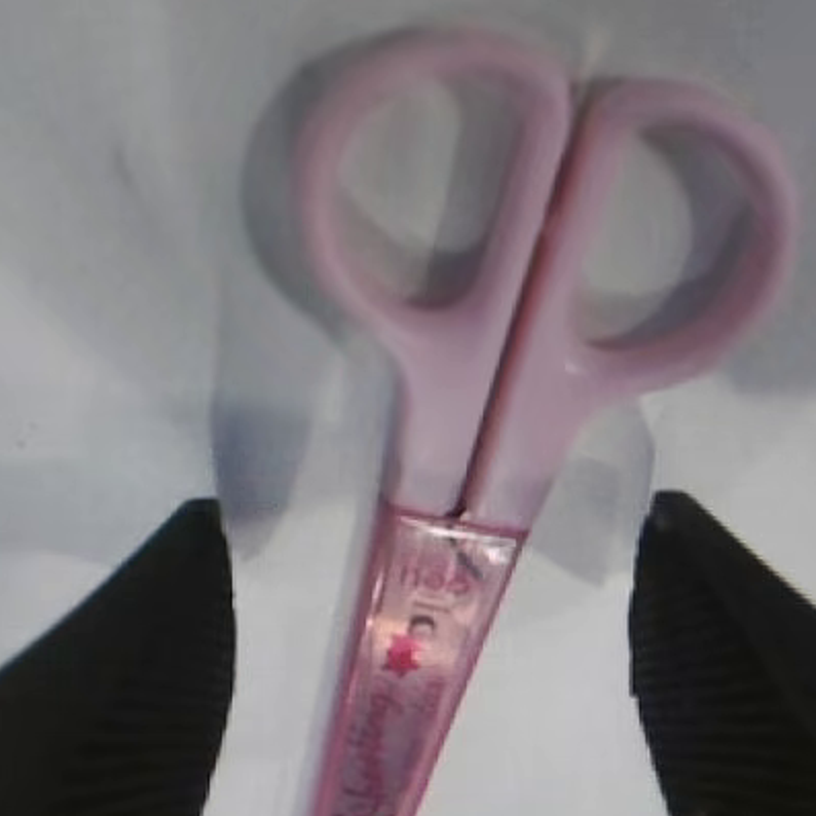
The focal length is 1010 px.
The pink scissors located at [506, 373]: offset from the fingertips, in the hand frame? Right 0.9 centimetres; up 2.2 centimetres; back 0.3 centimetres.
